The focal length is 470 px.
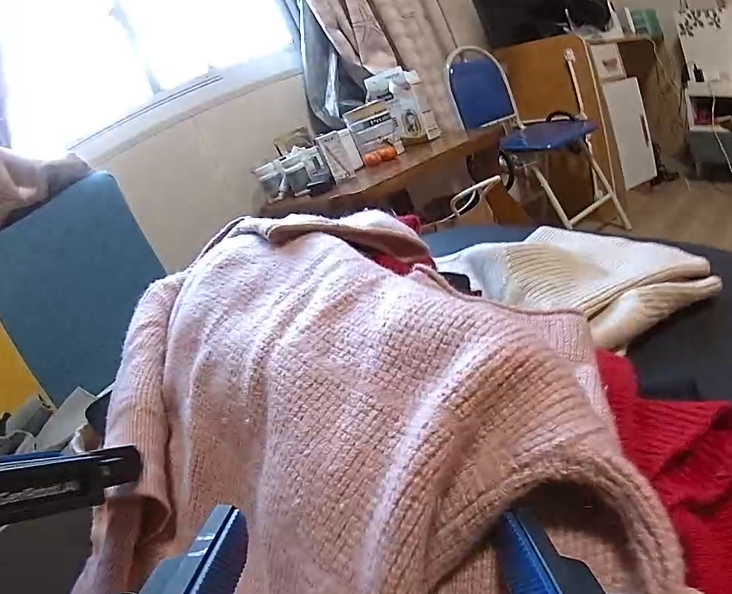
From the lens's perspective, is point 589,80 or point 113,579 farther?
point 589,80

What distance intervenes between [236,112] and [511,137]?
0.898 metres

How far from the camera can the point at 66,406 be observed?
74.5cm

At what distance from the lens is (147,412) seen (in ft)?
0.757

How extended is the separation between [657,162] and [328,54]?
1.579 meters

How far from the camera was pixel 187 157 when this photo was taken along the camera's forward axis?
1257 millimetres

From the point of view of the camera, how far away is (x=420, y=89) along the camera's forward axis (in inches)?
51.34

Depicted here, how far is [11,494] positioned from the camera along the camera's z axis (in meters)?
0.115

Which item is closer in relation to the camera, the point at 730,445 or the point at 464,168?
the point at 730,445

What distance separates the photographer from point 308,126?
1428 mm

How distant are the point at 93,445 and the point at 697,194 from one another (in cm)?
227.1

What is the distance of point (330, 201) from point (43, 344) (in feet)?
2.329

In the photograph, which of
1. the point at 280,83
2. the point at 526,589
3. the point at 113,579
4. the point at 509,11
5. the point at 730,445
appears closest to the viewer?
the point at 526,589

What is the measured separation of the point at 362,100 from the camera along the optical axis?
1.406m

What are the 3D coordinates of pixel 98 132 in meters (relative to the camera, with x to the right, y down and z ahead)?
(-0.736, -0.495, 1.125)

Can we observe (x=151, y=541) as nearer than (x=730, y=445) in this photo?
No

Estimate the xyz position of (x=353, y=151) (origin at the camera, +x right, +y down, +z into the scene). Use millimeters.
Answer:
(-33, -382, 1203)

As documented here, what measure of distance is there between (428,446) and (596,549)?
0.053 m

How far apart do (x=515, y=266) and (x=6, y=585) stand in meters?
0.570

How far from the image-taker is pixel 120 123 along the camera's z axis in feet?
3.802

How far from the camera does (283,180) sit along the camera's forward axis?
125.8 cm

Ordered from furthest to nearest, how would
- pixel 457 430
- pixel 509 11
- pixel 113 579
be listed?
1. pixel 509 11
2. pixel 113 579
3. pixel 457 430

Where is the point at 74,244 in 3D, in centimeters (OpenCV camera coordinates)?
(-63.2, -14.3, 89.7)
